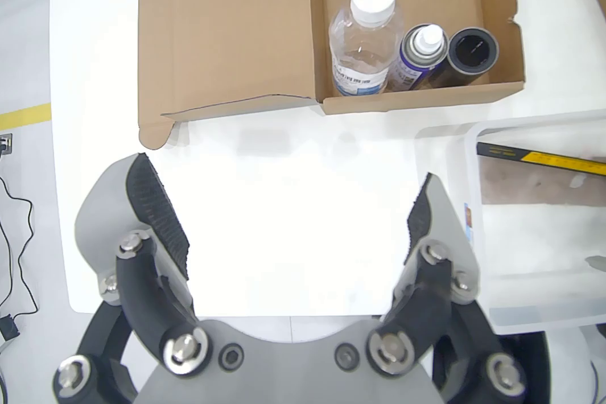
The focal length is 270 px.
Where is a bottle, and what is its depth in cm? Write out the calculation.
Pixel: (367, 30)
Opposite edges: (329, 35), (403, 31)
Size in pixels = √((403 - 329)² + (35 - 31)²) = 74 px
Real size ≈ 6.2 cm
Depth = focal length · real size / size in pixels = 270 · 6.2 / 74 = 22.6 cm
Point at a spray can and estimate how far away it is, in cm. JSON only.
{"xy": [423, 49], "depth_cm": 24.7}
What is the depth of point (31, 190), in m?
1.366
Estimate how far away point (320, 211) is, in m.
0.369
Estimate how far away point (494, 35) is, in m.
0.312
